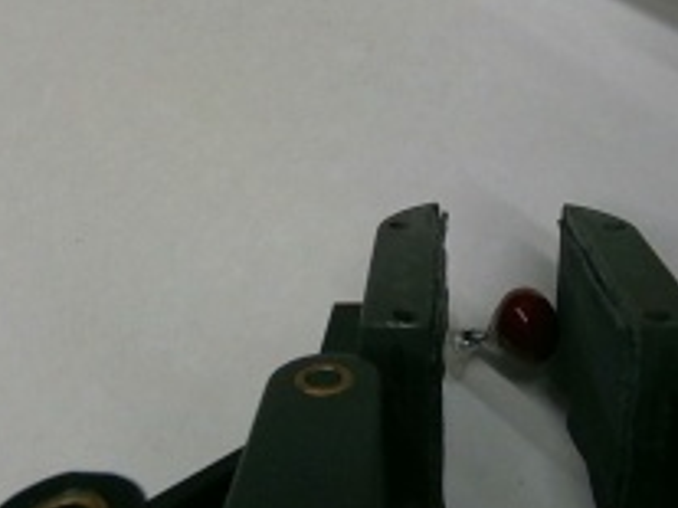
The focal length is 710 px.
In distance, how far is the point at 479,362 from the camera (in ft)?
0.33

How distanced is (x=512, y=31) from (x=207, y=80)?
63 millimetres

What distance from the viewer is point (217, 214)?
136 mm

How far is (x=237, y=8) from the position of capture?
0.16m

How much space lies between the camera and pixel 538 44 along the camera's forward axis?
0.434 ft

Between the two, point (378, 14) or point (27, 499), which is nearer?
point (27, 499)

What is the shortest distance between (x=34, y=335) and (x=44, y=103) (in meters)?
0.05

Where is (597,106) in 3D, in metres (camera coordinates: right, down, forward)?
(0.047, -0.027, 0.123)

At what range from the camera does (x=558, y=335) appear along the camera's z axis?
95mm

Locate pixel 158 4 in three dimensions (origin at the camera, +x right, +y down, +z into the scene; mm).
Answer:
(-40, -57, 166)

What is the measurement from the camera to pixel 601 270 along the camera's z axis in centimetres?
7.7

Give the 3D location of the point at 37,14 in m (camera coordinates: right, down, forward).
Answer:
(-0.070, -0.056, 0.175)

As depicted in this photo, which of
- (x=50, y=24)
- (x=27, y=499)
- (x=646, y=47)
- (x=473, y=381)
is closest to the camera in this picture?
(x=27, y=499)

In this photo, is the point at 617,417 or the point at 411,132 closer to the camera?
the point at 617,417

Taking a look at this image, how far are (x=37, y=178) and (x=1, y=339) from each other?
0.111 ft

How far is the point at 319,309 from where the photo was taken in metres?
0.12

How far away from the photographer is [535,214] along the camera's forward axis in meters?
0.12

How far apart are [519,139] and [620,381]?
0.211 ft

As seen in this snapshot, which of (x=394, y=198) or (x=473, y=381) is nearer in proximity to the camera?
(x=473, y=381)

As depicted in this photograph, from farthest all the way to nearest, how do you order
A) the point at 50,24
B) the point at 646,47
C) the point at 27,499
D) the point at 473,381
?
the point at 50,24 > the point at 646,47 > the point at 473,381 > the point at 27,499

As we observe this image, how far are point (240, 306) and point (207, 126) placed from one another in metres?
0.04

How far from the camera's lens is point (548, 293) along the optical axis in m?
0.10

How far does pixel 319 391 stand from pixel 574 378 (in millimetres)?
40
